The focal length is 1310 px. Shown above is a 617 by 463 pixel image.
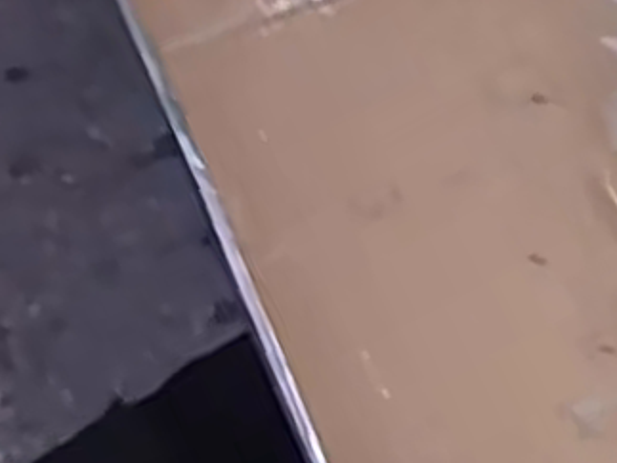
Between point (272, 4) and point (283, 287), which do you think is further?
point (272, 4)

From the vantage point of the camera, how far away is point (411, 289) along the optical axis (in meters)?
0.375

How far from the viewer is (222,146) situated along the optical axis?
1.303 feet

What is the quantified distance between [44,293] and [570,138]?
93.2 centimetres

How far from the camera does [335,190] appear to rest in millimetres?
387

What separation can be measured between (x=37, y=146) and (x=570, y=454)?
1025mm

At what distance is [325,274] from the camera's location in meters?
0.376

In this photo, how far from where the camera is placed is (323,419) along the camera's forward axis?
14.17 inches

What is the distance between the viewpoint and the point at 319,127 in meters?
0.397

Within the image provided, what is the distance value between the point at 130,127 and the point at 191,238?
12.9 centimetres

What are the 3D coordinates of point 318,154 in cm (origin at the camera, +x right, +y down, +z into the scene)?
(0.3, -2.3, 39.2)

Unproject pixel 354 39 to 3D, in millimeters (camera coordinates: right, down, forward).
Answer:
(14, -59, 409)

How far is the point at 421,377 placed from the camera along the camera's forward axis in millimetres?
364

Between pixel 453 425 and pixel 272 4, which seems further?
pixel 272 4

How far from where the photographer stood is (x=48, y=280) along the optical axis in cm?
125.3

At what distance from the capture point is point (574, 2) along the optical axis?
16.20 inches

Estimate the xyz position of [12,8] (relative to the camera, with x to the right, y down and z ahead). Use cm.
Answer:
(-29.6, -22.3, 136.3)

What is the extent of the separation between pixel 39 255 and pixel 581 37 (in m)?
0.913

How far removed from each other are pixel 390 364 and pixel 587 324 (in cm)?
5.8

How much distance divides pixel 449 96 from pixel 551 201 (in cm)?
4.5
